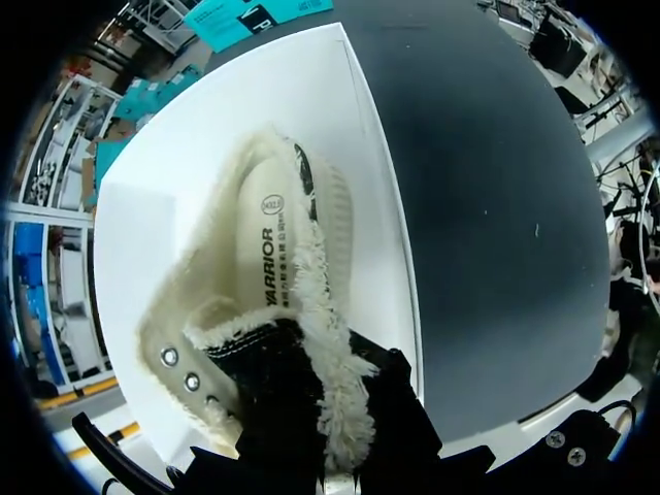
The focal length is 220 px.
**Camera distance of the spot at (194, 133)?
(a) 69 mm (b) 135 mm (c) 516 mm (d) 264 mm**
(d) 264 mm

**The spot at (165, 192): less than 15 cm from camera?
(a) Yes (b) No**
(b) No

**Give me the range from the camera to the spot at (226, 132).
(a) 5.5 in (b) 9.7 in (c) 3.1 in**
(b) 9.7 in

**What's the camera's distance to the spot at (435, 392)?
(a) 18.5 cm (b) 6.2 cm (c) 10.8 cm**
(a) 18.5 cm

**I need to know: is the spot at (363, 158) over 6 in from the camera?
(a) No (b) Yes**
(b) Yes

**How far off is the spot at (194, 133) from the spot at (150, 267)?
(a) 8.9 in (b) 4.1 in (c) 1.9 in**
(a) 8.9 in

